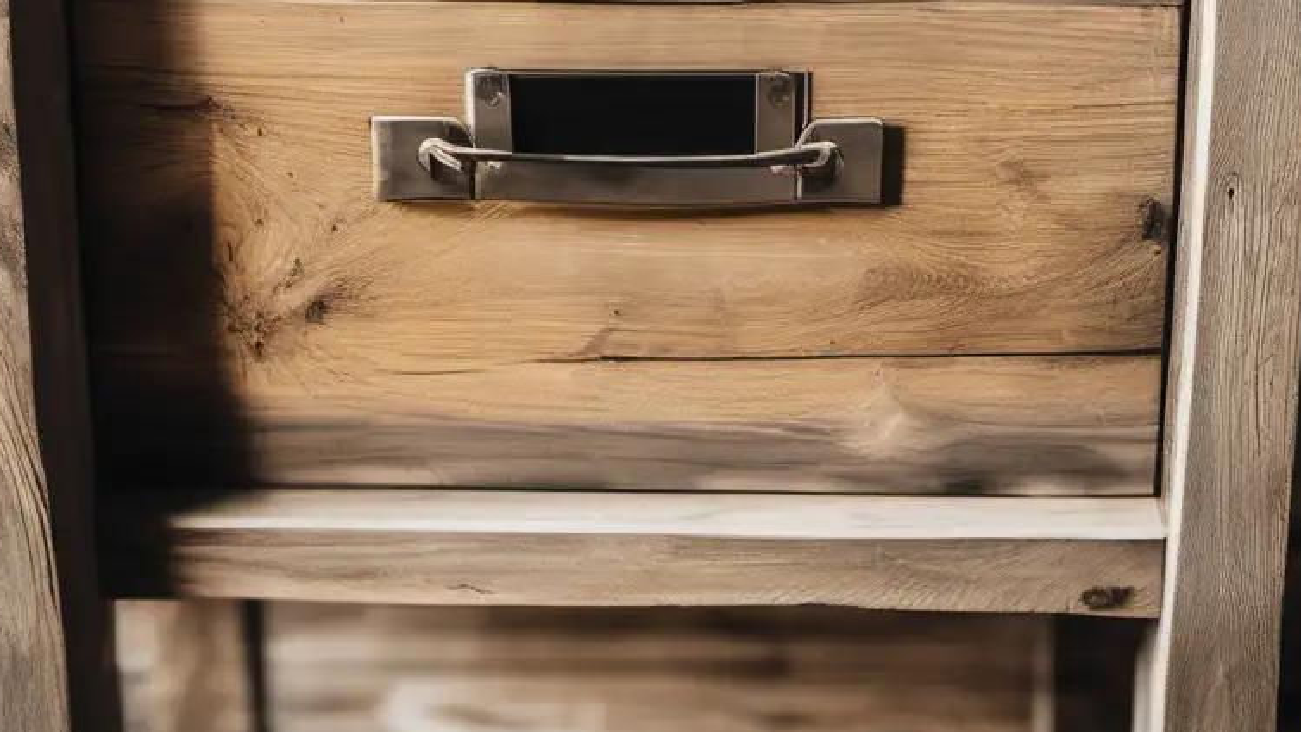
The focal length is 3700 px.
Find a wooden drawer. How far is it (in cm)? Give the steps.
Position in the image: (625, 296)
Edges: (90, 194), (1170, 211)
Size in pixels = √((1170 − 90)² + (211 − 194)²) = 1080 px
Real size ≈ 36.3 cm
Distance = focal length × real size / size in pixels = 3700 × 36.3 / 1080 = 124.4 cm
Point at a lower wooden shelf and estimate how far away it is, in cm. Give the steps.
Position in the image: (639, 549)
Edges: (102, 541), (1156, 556)
Size in pixels = √((1156 − 102)² + (556 − 541)²) = 1054 px
Real size ≈ 36.1 cm
Distance = focal length × real size / size in pixels = 3700 × 36.1 / 1054 = 126.7 cm
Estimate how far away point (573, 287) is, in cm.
124.9
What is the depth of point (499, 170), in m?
1.226
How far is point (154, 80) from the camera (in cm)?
123.3
